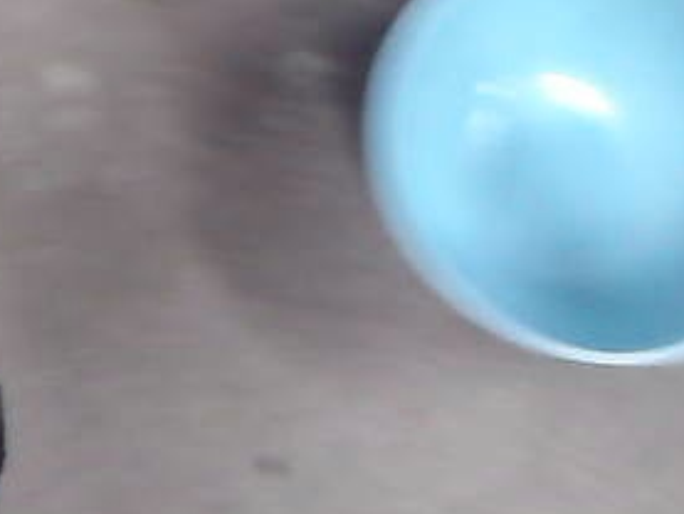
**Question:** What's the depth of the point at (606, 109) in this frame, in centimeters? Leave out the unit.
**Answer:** 34.3

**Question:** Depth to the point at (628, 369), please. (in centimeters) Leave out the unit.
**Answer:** 34.4

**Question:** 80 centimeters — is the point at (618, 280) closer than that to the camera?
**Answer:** Yes.

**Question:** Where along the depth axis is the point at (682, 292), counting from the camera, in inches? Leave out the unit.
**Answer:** 12.2

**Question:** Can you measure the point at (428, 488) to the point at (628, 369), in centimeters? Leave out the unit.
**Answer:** 7.0

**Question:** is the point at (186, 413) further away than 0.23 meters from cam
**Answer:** Yes.

